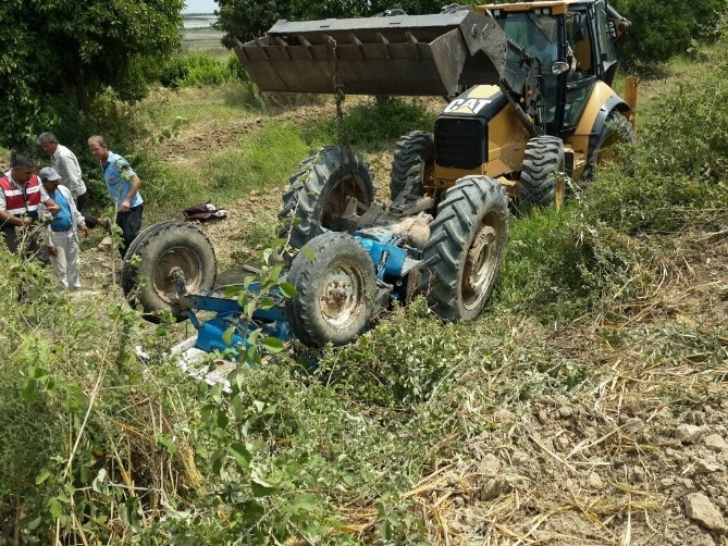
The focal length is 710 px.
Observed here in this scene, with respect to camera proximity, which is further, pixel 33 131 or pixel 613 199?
pixel 33 131

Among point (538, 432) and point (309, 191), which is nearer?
point (538, 432)

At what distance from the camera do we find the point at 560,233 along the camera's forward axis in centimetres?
581

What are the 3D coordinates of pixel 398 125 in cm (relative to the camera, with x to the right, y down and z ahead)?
(66, -279, 1349)

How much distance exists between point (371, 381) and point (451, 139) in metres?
3.63

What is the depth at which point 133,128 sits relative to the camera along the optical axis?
12.4 metres

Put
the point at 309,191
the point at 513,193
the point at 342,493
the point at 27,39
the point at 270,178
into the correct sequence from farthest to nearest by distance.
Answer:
1. the point at 270,178
2. the point at 27,39
3. the point at 513,193
4. the point at 309,191
5. the point at 342,493

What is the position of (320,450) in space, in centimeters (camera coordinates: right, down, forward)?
(-22, 89, 359)

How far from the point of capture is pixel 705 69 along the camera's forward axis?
26.7 ft

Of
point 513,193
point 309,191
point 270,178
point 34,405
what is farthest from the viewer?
point 270,178

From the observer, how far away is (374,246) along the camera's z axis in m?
5.16

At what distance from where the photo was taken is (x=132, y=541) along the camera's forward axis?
8.17ft

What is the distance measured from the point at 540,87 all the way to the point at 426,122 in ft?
21.6

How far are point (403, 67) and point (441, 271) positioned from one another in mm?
1437

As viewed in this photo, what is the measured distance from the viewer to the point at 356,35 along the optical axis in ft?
16.9

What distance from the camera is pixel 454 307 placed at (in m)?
5.26

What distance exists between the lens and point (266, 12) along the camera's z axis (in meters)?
15.7

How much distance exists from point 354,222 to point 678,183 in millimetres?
2651

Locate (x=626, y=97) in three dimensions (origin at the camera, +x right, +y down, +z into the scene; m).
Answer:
(3.37, -2.26, 9.17)

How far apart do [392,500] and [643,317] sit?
279cm

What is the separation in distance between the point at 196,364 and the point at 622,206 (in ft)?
13.1

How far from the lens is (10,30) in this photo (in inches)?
350

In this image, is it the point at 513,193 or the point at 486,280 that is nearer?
the point at 486,280
